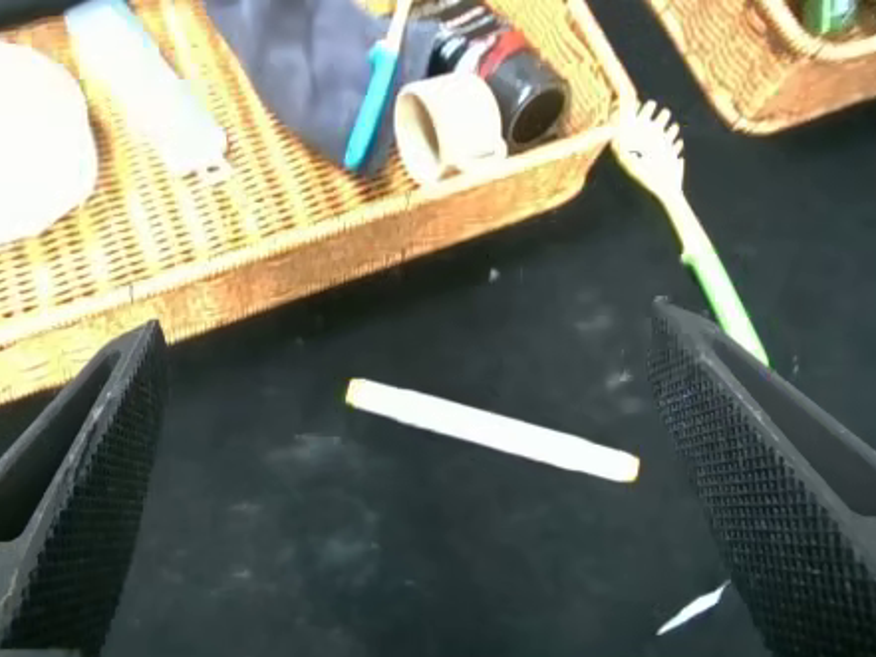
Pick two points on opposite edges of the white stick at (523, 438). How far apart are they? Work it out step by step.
Actual size ≈ 15.3 cm
Edges: (348, 389), (636, 471)
Size in the image = √((636 - 348)² + (471 - 389)²) = 299 px
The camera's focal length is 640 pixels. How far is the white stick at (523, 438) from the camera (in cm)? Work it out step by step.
Depth = focal length · actual size / size in the image = 640 · 15.3 / 299 = 32.7 cm
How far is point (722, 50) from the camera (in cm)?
39.8
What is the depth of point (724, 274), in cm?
36.4
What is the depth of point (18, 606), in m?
0.067
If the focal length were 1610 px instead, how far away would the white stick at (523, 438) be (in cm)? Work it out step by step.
Depth = focal length · actual size / size in the image = 1610 · 15.3 / 299 = 82.4 cm
